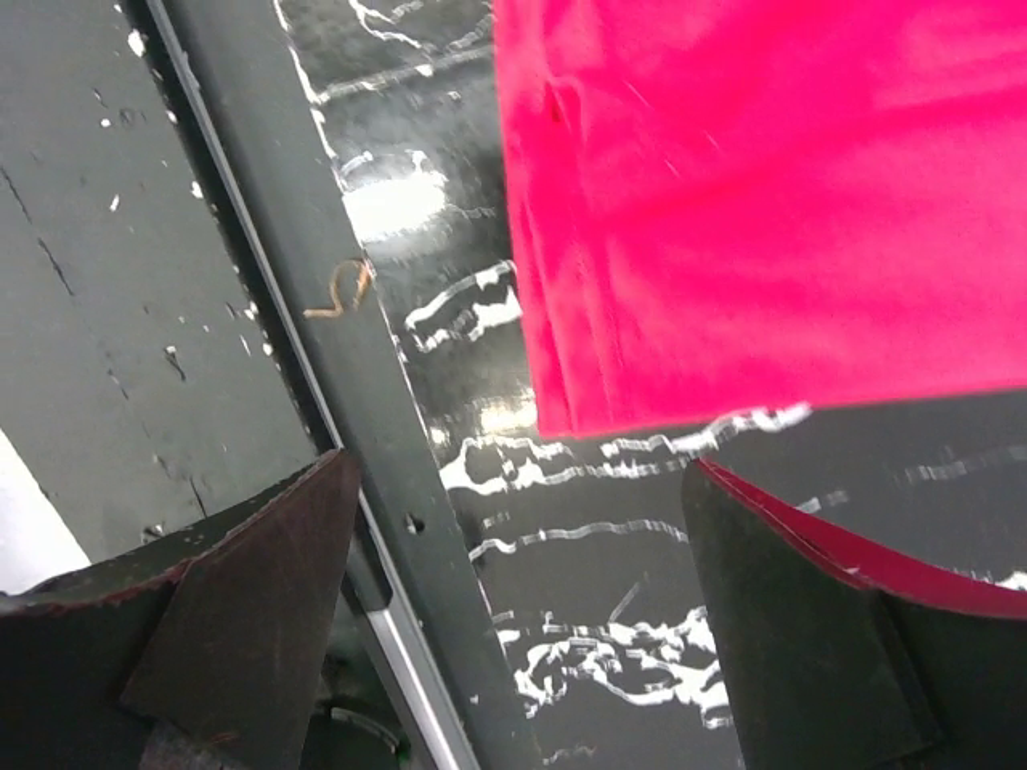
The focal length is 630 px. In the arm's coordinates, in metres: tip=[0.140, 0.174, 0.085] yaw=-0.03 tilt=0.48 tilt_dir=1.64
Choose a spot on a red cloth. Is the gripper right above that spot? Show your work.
Red cloth: at (767, 201)
Going straight down, the gripper lands at: (525, 372)
Gap right in the image ≈ 0.073 m
Gap up in the image ≈ 0.055 m
Image right, in the arm's axes = (cos(yaw), sin(yaw)) = (cos(-0.03), sin(-0.03)) = (1.000, -0.030)
Image up, in the arm's axes = (-sin(yaw), cos(yaw)) = (0.030, 1.000)
Move = gap right · image right + gap up · image up = 0.073 · (1.000, -0.030) + 0.055 · (0.030, 1.000) = (0.075, 0.053) m
New position = tip + move = (0.140, 0.174) + (0.075, 0.053) = (0.215, 0.227) m
Distance to move = √(0.075² + 0.053²) = 0.092 m
Lined up (within 0.02 m)? 0.092 ≥ 0.02, so no
